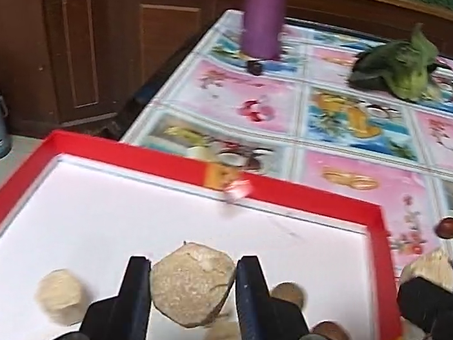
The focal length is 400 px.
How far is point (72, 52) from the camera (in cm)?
144.9
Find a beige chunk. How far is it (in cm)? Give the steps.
Position in the image: (189, 279)
Opposite edges: (176, 322), (201, 244)
Size in pixels = √((201 - 176)² + (322 - 244)²) = 82 px
Physical size ≈ 2.5 cm
Depth = focal length × physical size / size in pixels = 400 × 2.5 / 82 = 12.2 cm
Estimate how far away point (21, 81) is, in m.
1.503
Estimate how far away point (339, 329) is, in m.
0.193
